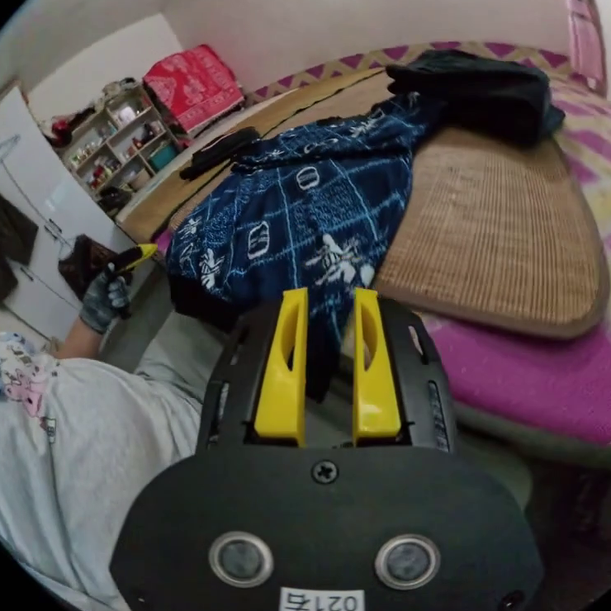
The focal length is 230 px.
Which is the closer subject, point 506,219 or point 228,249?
point 506,219

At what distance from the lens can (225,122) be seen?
84.22 inches

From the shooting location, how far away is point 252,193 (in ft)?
1.421

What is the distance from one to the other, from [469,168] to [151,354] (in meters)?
0.728

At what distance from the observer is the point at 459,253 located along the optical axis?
0.190m

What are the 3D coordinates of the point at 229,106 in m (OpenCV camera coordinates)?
(-1.002, -2.394, 2.168)

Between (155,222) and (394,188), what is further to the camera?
(155,222)

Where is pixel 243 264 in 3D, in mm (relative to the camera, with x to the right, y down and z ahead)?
(-82, -53, 304)

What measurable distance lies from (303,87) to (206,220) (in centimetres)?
251.2

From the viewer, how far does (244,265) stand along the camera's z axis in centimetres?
30.2

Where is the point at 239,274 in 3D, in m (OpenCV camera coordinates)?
(-0.084, -0.039, 0.294)

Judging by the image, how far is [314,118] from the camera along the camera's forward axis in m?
0.646

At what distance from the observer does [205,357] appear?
1.439 ft

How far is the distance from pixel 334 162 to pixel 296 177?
7.4 cm

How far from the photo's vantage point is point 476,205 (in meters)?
0.206

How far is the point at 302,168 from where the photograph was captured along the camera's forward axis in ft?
1.317

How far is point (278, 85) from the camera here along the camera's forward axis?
194.9cm

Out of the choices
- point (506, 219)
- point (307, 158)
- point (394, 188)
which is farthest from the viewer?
point (307, 158)

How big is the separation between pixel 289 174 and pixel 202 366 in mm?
405

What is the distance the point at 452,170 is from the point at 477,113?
23.3 cm

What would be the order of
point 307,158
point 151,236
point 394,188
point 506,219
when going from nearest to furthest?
point 506,219 → point 394,188 → point 307,158 → point 151,236

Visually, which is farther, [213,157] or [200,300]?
[213,157]

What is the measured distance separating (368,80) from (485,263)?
4.683 ft
